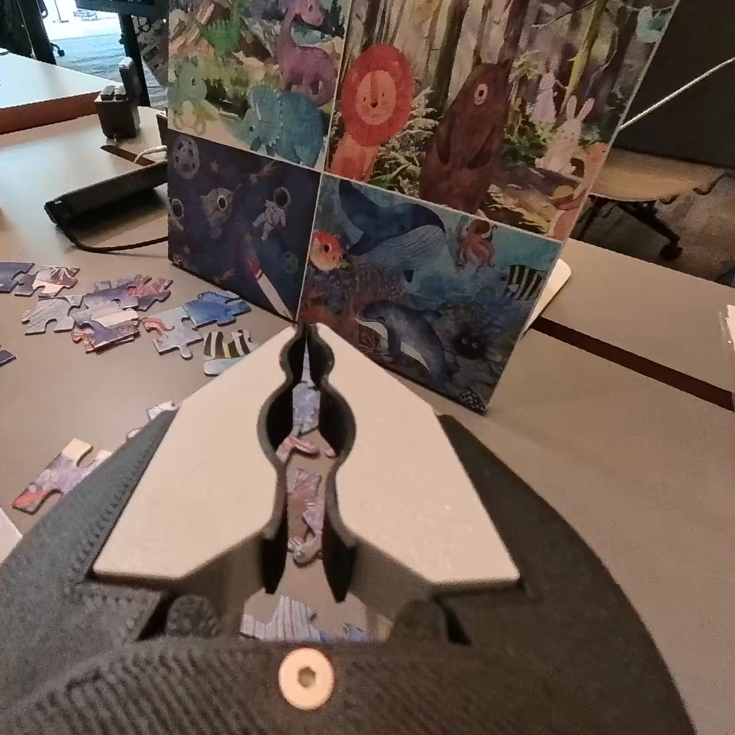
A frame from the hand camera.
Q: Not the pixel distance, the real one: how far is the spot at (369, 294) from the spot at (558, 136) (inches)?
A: Roughly 5.2 inches in a straight line.
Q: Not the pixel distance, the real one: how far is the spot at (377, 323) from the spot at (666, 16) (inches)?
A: Roughly 7.6 inches in a straight line.
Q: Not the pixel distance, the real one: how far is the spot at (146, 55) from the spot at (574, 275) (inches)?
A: Roughly 140.8 inches in a straight line.
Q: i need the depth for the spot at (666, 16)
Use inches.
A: Roughly 7.7 inches from the viewpoint.
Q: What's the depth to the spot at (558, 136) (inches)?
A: Close to 8.9 inches.
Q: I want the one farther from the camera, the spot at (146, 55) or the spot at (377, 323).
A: The spot at (146, 55) sits farther back.
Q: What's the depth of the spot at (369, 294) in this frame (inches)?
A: The spot at (369, 294) sits about 12.0 inches away.
